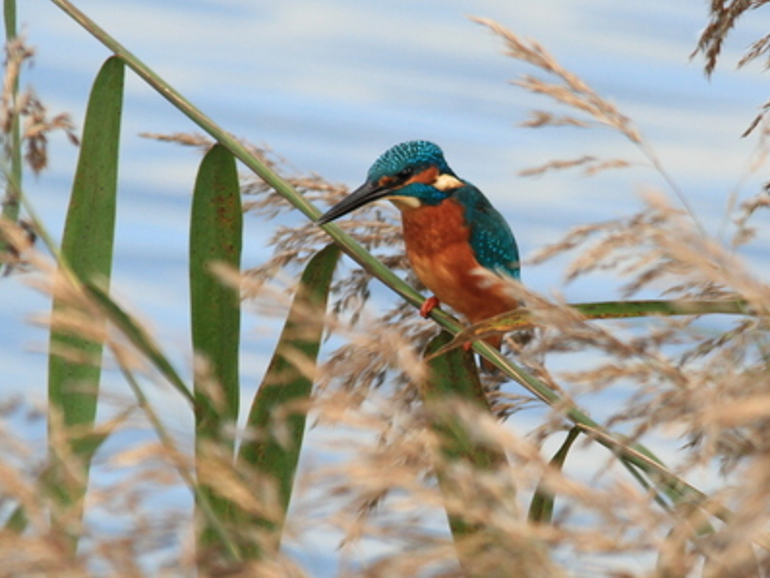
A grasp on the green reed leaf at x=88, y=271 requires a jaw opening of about 2 centimetres.
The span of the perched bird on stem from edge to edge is 5 centimetres.
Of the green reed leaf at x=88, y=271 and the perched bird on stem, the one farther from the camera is the perched bird on stem.
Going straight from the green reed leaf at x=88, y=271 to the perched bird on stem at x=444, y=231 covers 24 centimetres.
